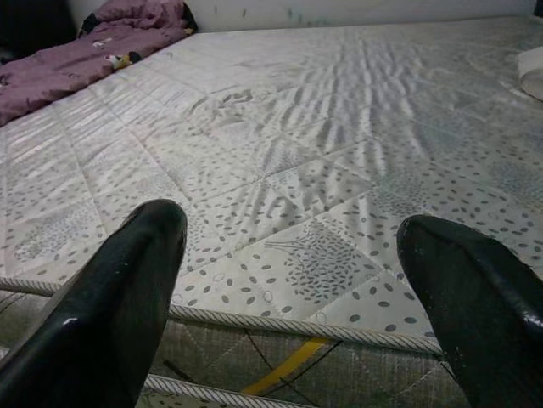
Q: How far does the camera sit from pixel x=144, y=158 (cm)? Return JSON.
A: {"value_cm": 52.4}
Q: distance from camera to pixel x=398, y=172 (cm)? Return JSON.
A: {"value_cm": 43.4}
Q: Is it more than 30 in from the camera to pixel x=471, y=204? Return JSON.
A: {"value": false}
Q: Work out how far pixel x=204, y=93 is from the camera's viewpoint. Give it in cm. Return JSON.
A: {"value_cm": 76.1}
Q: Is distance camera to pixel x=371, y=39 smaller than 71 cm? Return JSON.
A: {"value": false}
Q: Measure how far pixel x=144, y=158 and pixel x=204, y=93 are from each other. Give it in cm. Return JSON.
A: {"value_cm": 29.7}
